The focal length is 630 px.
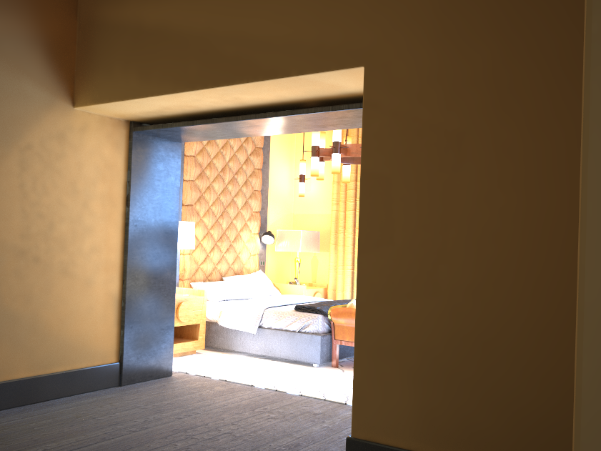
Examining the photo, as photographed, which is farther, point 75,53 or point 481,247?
point 75,53

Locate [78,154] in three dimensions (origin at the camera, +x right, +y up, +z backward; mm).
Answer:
(-1706, 545, -4872)

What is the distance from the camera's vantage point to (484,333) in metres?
3.03

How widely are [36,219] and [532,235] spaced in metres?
3.41

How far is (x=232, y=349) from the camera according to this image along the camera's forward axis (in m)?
6.83

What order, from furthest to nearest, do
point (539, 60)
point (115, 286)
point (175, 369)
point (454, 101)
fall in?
point (175, 369), point (115, 286), point (454, 101), point (539, 60)

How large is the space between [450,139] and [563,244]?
74cm

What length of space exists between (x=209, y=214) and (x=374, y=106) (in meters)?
4.65

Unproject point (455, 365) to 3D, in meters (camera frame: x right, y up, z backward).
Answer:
(0.76, -0.69, -3.10)

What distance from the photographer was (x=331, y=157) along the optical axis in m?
6.67

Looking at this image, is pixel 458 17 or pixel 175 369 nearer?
pixel 458 17

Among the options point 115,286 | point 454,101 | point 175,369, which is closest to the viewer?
point 454,101

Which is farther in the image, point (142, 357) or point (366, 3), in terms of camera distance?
point (142, 357)

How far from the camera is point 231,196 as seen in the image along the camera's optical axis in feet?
26.7

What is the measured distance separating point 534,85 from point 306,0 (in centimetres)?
144

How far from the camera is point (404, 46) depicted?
3.34 meters

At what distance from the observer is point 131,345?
17.3ft

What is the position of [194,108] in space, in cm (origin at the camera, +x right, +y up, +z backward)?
(-78, 87, -469)

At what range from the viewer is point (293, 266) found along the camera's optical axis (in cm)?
943

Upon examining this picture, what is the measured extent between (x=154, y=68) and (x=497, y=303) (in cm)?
278

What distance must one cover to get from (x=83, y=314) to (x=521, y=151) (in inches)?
138

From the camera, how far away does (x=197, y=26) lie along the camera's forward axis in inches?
164

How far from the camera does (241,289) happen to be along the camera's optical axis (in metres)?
7.65
